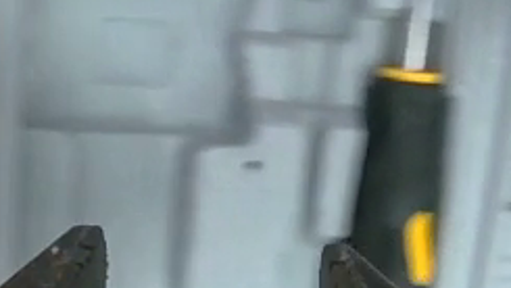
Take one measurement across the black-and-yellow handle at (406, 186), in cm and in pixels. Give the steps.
Real size ≈ 2.0 cm
Opposite edges: (361, 183), (440, 189)
Size in pixels = √((440 - 361)² + (189 - 183)²) = 79 px
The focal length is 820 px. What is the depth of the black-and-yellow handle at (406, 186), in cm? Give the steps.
Distance = focal length · real size / size in pixels = 820 · 2.0 / 79 = 20.8 cm
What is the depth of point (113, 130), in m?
0.194
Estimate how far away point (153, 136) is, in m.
0.196
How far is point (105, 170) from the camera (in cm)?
19.4
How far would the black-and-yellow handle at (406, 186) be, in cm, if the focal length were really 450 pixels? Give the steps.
Distance = focal length · real size / size in pixels = 450 · 2.0 / 79 = 11.4 cm
